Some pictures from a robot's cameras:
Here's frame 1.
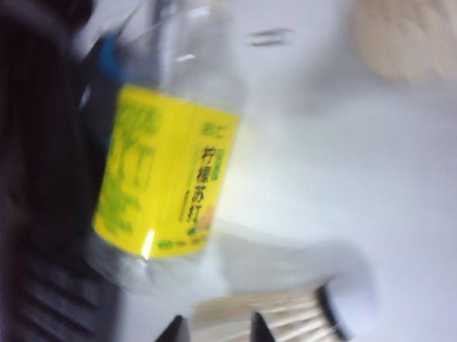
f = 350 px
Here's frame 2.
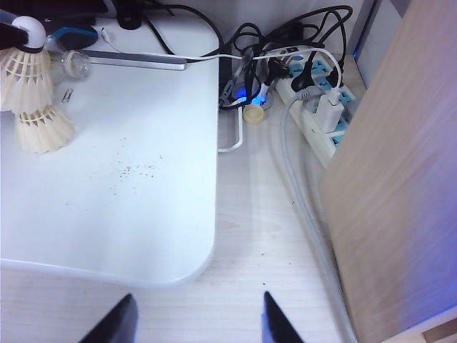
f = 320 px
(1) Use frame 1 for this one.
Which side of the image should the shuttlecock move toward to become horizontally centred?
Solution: left
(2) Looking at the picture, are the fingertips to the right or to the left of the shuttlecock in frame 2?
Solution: right
